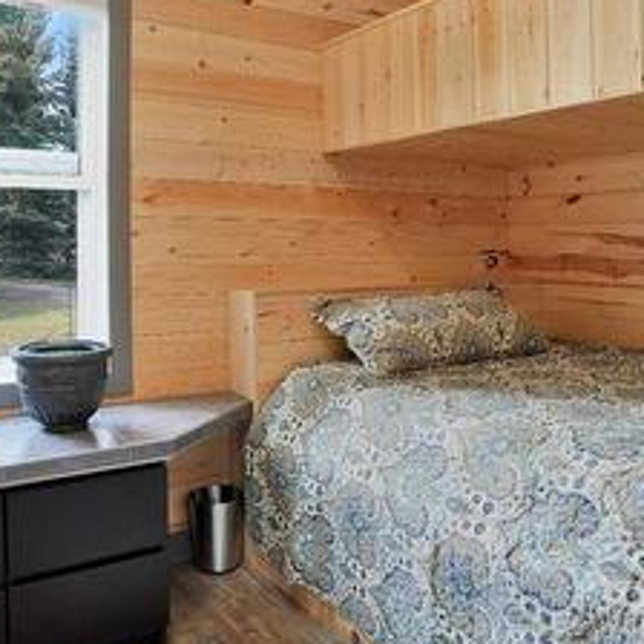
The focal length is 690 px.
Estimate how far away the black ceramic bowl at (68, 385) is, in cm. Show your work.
Edges: (12, 359), (112, 359)
True size ≈ 27.5 cm
Size in the image = 112 − 12 = 100 px
Distance = focal length × true size ÷ size in the image = 690 × 27.5 ÷ 100 = 189.8 cm
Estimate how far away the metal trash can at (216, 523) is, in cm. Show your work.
Edges: (216, 483), (218, 575)
True size ≈ 31.4 cm
Size in the image = √((218 − 216)² + (575 − 483)²) = 92 px
Distance = focal length × true size ÷ size in the image = 690 × 31.4 ÷ 92 = 235.5 cm
